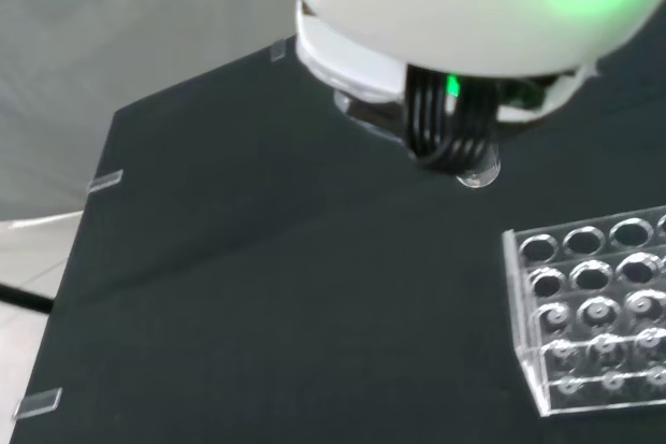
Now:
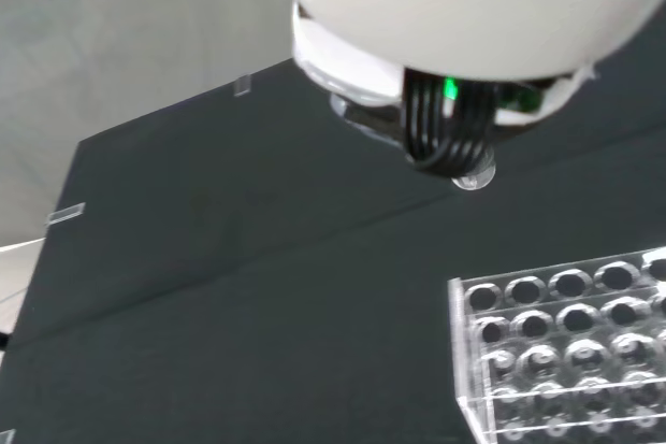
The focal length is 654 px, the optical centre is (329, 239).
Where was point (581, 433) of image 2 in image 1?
[639, 385]
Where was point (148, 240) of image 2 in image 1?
[188, 204]
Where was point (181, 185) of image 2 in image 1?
[218, 150]
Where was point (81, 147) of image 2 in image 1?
[117, 117]
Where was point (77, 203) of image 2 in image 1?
[116, 171]
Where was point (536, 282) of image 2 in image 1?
[595, 232]
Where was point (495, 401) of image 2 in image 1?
[549, 354]
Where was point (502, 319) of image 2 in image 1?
[556, 273]
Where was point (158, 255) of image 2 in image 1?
[198, 219]
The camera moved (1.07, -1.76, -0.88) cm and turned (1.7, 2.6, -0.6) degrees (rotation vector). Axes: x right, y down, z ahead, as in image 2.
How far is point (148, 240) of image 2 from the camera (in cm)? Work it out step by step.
Same point in image 1: (188, 204)
Lens distortion: small
Without the rotation = (188, 204) rotated by (-1.7, -2.6, 0.6) degrees = (157, 222)
Parallax in y = 222 - 240 = -18 px
Pixels from centre = 222 - 239 = -17 px
Depth = (focal length * move down - pixels from centre * move ahead) / parallax = (654 * (-1.76) - (-17) * (-0.88)) / (-18) = (-1151.04 - 14.96) / (-18) = -1166 / (-18) = 64.8 cm
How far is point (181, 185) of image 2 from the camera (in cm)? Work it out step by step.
Same point in image 1: (218, 150)
Lens distortion: small
Without the rotation = (218, 150) rotated by (-1.7, -2.6, 0.6) degrees = (189, 168)
Parallax in y = 168 - 185 = -17 px
Pixels from centre = 168 - 239 = -71 px
Depth = (focal length * move down - pixels from centre * move ahead) / parallax = (654 * (-1.76) - (-71) * (-0.88)) / (-17) = (-1151.04 - 62.48) / (-17) = -1213.52 / (-17) = 71.4 cm
